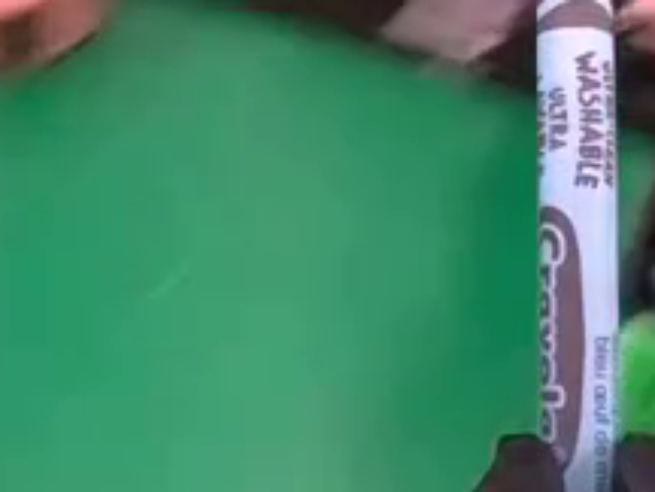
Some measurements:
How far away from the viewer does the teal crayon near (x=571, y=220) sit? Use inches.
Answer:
Close to 4.1 in.
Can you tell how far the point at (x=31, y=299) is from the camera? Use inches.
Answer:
Depth: 15.2 in.
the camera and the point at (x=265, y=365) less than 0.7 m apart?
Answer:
yes
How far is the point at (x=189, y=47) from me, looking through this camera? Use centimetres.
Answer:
Estimated at 52.4 cm.
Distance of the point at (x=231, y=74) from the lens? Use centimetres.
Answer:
It's about 50.8 cm away.
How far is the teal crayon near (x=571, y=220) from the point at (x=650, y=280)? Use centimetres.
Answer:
They're about 29.8 cm apart.
